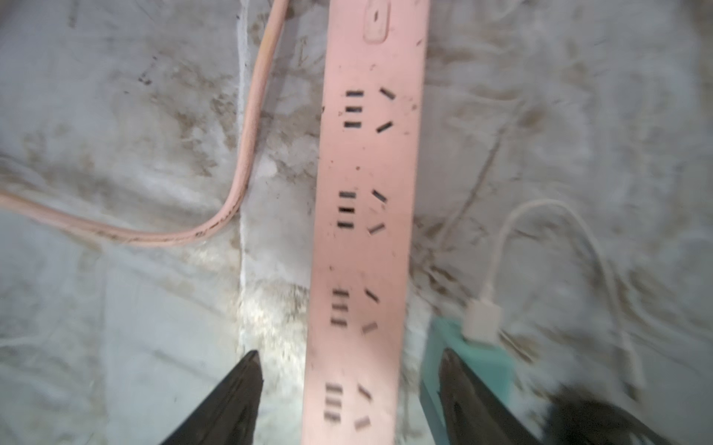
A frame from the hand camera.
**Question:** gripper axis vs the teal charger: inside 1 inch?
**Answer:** No.

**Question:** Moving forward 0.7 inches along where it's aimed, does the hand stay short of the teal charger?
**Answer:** No.

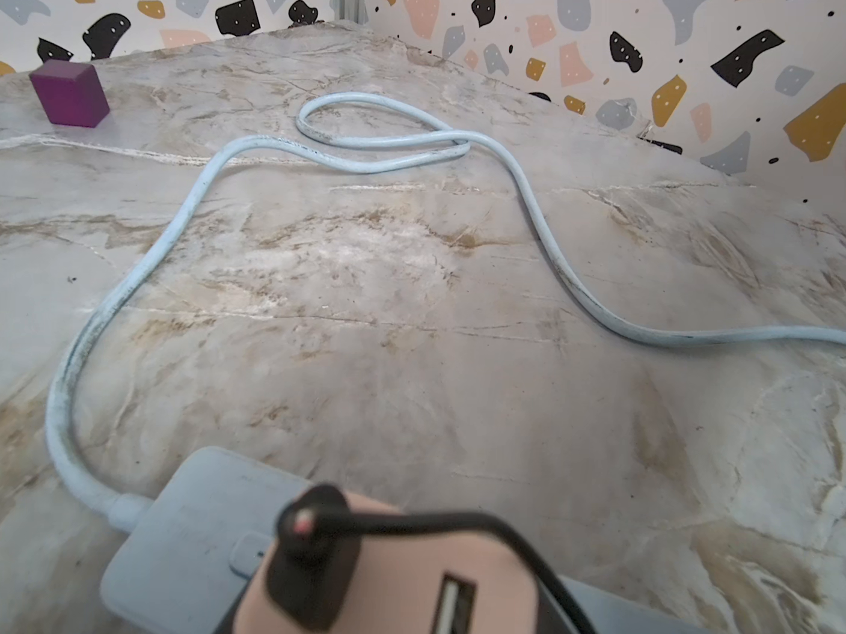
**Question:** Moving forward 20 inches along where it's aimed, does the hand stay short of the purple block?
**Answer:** No.

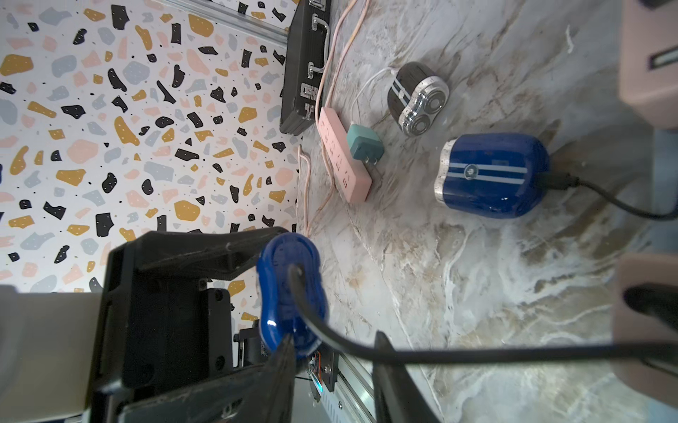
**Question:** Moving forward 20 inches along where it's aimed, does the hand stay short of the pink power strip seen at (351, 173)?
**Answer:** No.

